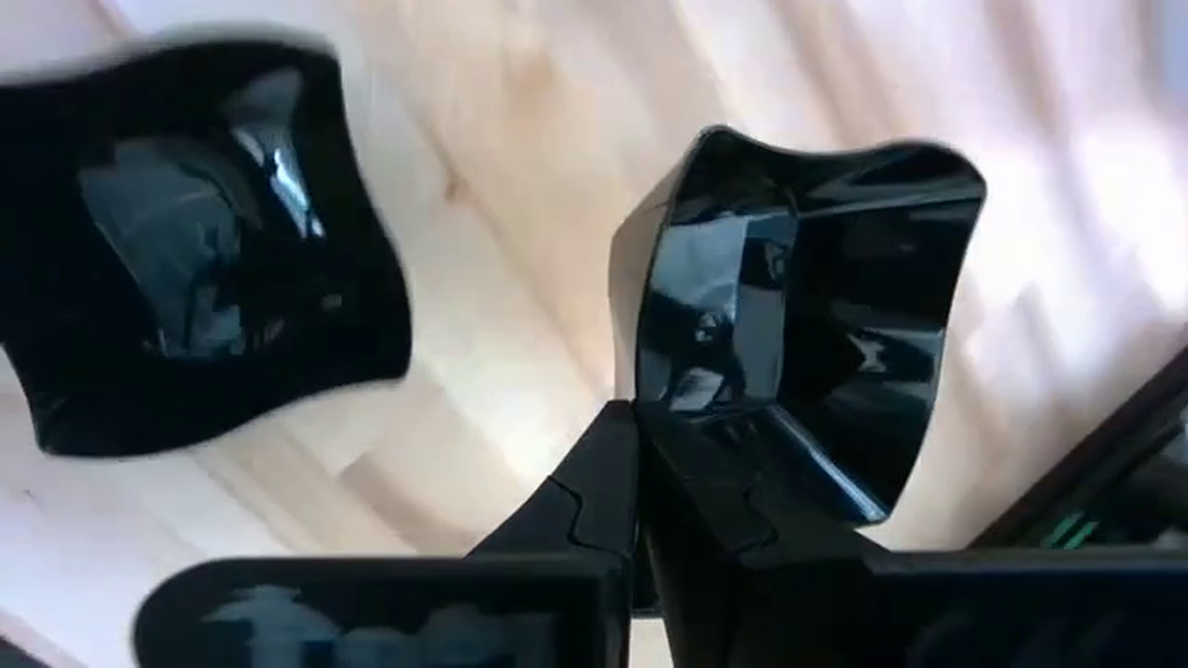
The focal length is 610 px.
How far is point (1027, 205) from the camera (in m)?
0.256
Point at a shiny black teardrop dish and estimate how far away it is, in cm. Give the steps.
Position in the image: (205, 303)
Endpoints: (139, 54), (231, 427)
Apparent size = √((231 - 139)² + (427 - 54)²) = 384 px
Physical size ≈ 9.2 cm
Depth = focal length · physical size / apparent size = 610 · 9.2 / 384 = 14.6 cm
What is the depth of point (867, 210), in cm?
14.5
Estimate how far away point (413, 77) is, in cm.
17.6
